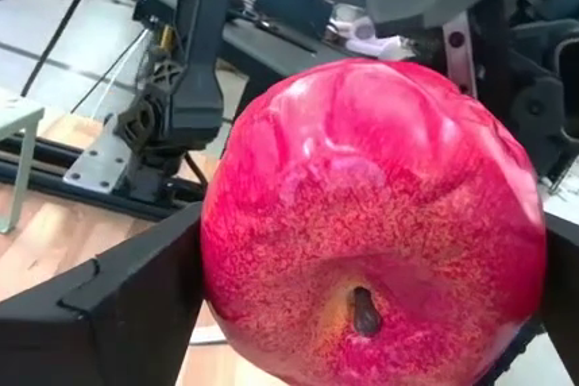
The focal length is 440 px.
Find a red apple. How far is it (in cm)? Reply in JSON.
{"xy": [373, 231], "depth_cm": 7.6}
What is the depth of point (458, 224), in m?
0.075
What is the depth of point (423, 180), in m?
0.074
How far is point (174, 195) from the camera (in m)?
0.526
